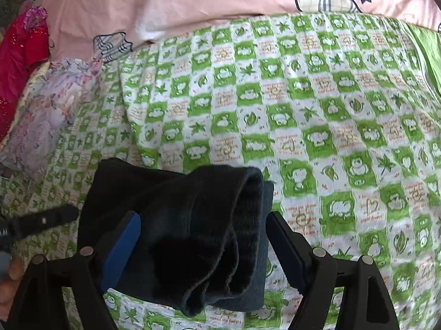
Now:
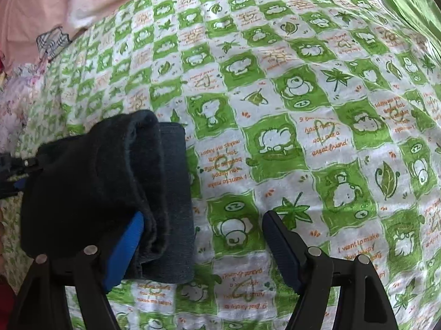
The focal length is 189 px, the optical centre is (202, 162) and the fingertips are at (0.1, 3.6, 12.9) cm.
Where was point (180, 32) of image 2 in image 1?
[262, 82]
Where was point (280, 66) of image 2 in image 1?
[349, 147]
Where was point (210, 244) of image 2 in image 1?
[284, 278]
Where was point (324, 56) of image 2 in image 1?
[379, 142]
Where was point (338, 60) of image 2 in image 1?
[388, 147]
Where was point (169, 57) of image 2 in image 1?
[255, 108]
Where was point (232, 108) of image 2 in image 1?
[315, 180]
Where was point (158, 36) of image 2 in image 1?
[241, 79]
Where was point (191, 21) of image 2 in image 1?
[273, 73]
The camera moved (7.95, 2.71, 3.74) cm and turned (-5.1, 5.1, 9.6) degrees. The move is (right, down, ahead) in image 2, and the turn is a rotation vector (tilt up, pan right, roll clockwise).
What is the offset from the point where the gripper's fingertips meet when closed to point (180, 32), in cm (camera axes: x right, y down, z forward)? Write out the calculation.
Match in image 1: (262, 82)
Lens distortion: too large to triangulate
Depth ≈ 22.5 cm
Right of the camera ≈ -3.2 cm
Down from the camera ≈ -18.9 cm
From the fingertips = (right, down, depth) − fingertips = (-3.2, -18.9, 22.5) − (0.1, 3.6, 12.9) = (-3.3, -22.5, 9.6) cm
Between the fingers? no
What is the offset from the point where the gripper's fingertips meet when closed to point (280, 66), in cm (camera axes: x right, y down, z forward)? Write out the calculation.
Match in image 1: (349, 147)
Lens distortion: too large to triangulate
Depth ≈ 15.0 cm
Right of the camera ≈ 7.3 cm
Down from the camera ≈ -9.0 cm
From the fingertips = (right, down, depth) − fingertips = (7.3, -9.0, 15.0) − (0.1, 3.6, 12.9) = (7.2, -12.6, 2.1) cm
Between the fingers? no
